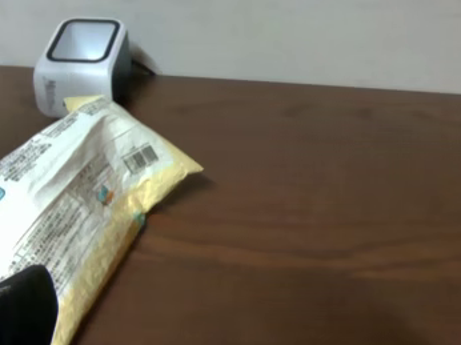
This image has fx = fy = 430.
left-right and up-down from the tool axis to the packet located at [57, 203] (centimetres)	left 13.5 and down 8.0
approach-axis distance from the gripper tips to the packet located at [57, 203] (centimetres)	16.5
